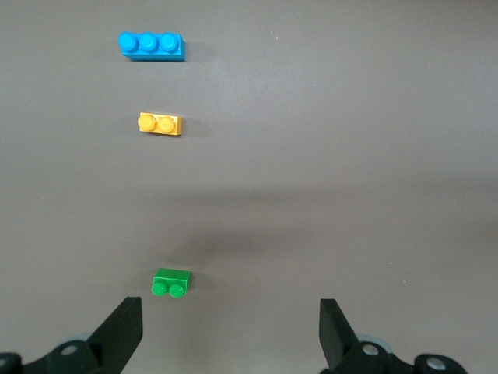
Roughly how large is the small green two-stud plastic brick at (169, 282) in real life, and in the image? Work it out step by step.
True size ~ 6.6 cm
Edge pixels: (153, 281), (189, 285)
Size in the image = sqrt((189 - 153)**2 + (285 - 281)**2) = 36 px
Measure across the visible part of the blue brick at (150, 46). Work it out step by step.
True size ~ 9.8 cm
Edge pixels: (120, 46), (184, 46)
Size in the image = 184 - 120 = 64 px
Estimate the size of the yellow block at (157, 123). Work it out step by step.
True size ~ 6.9 cm
Edge pixels: (137, 121), (181, 126)
Size in the image = sqrt((181 - 137)**2 + (126 - 121)**2) = 44 px
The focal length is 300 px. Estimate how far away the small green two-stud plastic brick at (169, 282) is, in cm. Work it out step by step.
Depth = focal length * true size / size in the image = 300 * 6.6 / 36 = 55.0 cm
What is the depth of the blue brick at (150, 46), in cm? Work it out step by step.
Depth = focal length * true size / size in the image = 300 * 9.8 / 64 = 45.9 cm
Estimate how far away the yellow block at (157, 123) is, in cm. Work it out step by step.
Depth = focal length * true size / size in the image = 300 * 6.9 / 44 = 47.0 cm
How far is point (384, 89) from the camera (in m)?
0.537
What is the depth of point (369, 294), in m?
0.616
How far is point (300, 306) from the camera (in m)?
0.616
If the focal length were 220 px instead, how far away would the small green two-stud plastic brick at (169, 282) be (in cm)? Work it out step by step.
Depth = focal length * true size / size in the image = 220 * 6.6 / 36 = 40.3 cm
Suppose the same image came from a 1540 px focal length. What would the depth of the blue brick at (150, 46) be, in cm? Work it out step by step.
Depth = focal length * true size / size in the image = 1540 * 9.8 / 64 = 235.8 cm
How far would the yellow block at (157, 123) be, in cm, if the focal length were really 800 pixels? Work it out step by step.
Depth = focal length * true size / size in the image = 800 * 6.9 / 44 = 125.5 cm
